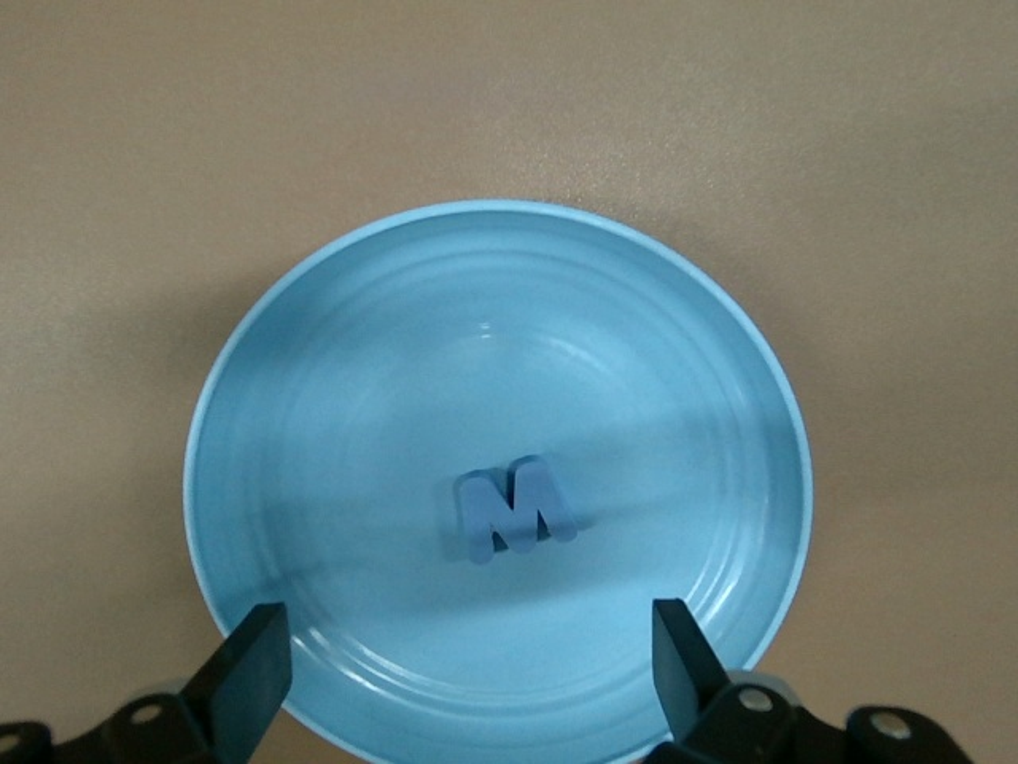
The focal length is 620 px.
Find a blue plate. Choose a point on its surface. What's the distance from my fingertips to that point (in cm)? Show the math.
Where the fingertips would meet: at (472, 608), depth ≈ 16.4 cm
Blue plate: at (465, 338), depth ≈ 20.0 cm
Forward = object depth - fingertip depth = 20.0 - 16.4 = 3.6 cm
Right of the fingertips ≈ -0.5 cm
Down from the fingertips ≈ -7.5 cm
Distance = √(forward² + right² + down²) = √(3.6² + (-0.5)² + (-7.5)²) = 8.3 cm
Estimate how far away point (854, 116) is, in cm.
19.1
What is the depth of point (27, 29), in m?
0.188
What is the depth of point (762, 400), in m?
0.188
